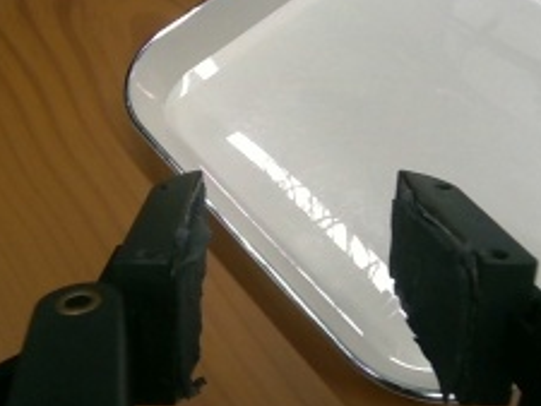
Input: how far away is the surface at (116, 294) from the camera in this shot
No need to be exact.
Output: About 7 centimeters.
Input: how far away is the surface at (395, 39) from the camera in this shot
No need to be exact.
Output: About 19 centimeters.
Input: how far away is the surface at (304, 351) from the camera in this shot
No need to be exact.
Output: About 15 centimeters.
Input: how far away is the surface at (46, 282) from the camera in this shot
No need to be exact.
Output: About 17 centimeters.
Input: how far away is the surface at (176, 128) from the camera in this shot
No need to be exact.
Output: About 18 centimeters.
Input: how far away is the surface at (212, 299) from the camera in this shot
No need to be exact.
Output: About 16 centimeters.
